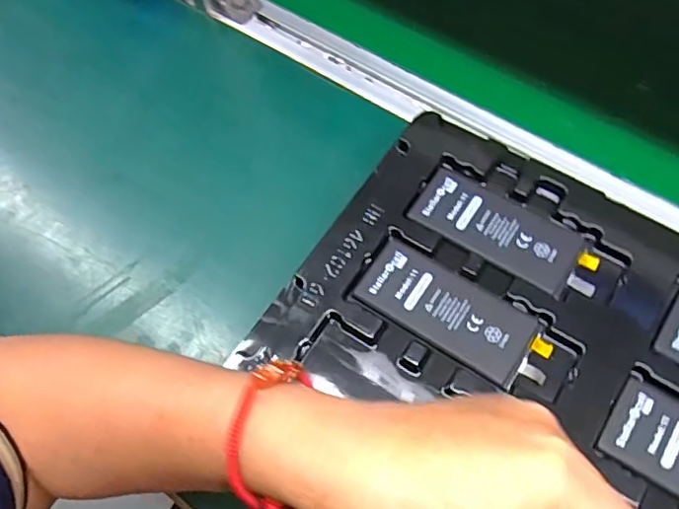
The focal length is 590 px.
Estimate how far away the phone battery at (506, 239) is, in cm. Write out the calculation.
Edges: (422, 189), (573, 269)
Actual size ≈ 10.0 cm
Size in the image = sqrt((573 - 422)^2 + (269 - 189)^2) = 171 px
Distance from the camera = focal length * actual size / size in the image = 590 * 10.0 / 171 = 34.5 cm
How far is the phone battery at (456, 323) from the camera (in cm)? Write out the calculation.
Edges: (368, 268), (524, 363)
Actual size ≈ 10.1 cm
Size in the image = sqrt((524 - 368)^2 + (363 - 268)^2) = 183 px
Distance from the camera = focal length * actual size / size in the image = 590 * 10.1 / 183 = 32.6 cm
